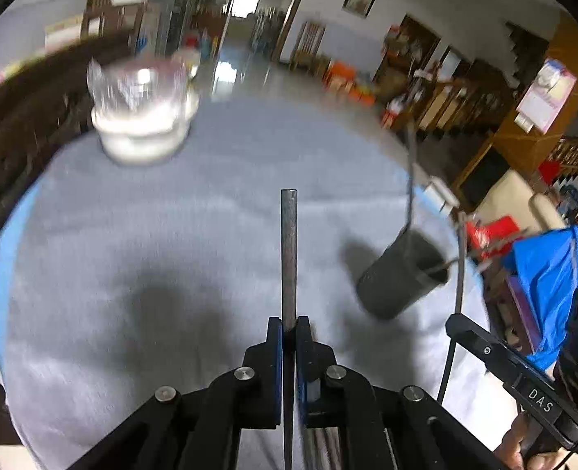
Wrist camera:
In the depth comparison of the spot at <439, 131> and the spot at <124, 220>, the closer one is the spot at <124, 220>.
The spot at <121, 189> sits 30 centimeters from the camera.
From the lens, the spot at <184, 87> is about 31 centimeters away.
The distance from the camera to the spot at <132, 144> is 32 centimeters.
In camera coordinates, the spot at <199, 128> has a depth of 46 centimeters.
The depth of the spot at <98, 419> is 13 centimeters.
